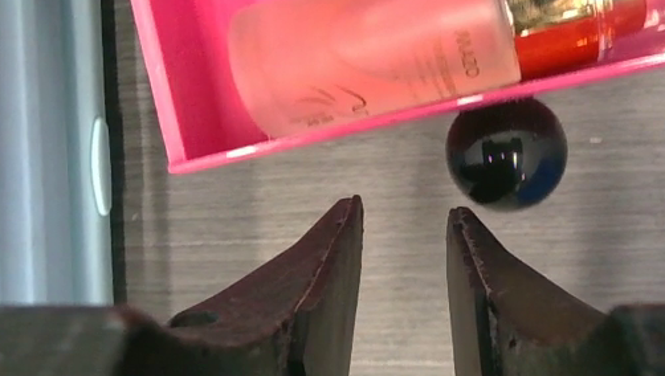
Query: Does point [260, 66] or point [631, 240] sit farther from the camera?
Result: point [631, 240]
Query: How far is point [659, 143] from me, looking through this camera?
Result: around 7.9 inches
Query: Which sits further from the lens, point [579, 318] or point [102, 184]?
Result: point [102, 184]
